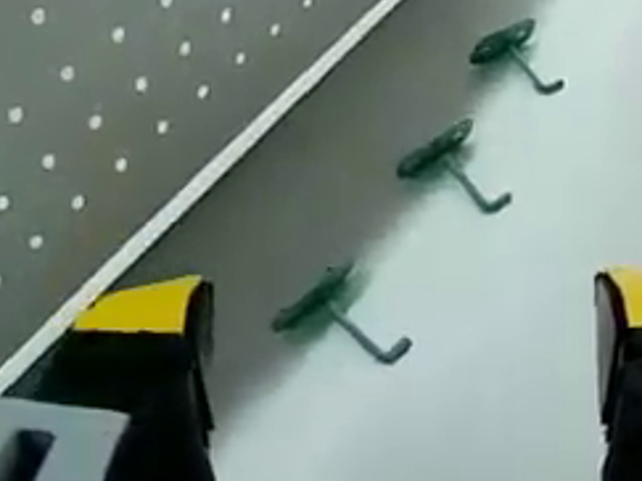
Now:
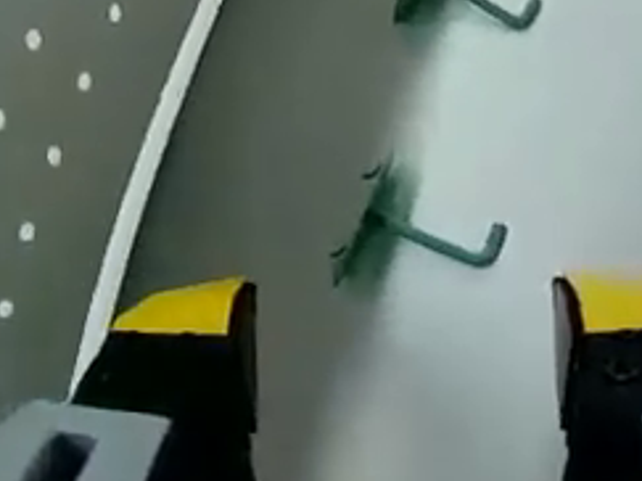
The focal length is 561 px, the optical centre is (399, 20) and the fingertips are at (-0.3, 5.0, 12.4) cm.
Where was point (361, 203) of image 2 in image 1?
[315, 283]
